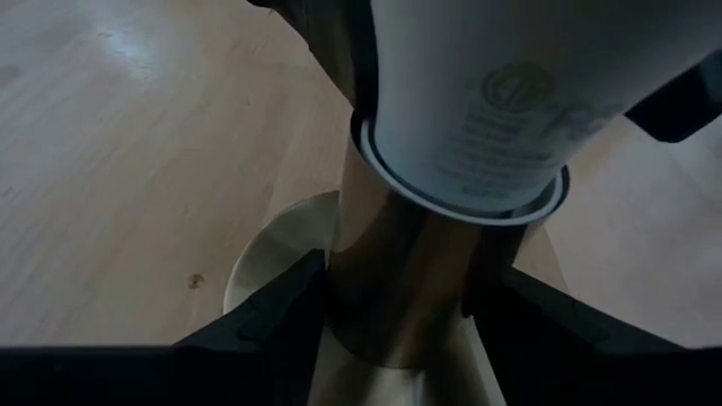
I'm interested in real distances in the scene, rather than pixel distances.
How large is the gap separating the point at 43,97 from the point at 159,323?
0.136 m

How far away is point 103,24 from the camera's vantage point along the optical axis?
8.97 inches

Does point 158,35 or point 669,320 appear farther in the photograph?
point 158,35

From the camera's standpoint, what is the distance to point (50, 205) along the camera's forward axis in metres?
0.134

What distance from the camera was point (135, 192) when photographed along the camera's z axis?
0.146 metres

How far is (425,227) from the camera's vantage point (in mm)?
65

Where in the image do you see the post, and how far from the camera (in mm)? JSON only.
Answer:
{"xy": [394, 281], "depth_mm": 76}

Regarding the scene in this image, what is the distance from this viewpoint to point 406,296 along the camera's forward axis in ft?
0.257

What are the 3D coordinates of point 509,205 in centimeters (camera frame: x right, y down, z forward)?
(2.6, 0.0, 6.5)

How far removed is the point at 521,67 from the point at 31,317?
5.72 inches

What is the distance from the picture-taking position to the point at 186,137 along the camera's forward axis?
174 mm

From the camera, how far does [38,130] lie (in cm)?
15.8

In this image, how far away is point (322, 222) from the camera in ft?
0.454

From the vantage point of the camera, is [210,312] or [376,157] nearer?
[376,157]

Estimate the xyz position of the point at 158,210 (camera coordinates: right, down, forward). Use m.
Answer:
(-0.081, 0.002, 0.143)

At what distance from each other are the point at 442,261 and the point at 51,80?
0.218m

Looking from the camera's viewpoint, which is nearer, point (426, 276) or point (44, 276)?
point (426, 276)

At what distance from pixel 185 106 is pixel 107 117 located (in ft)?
0.115
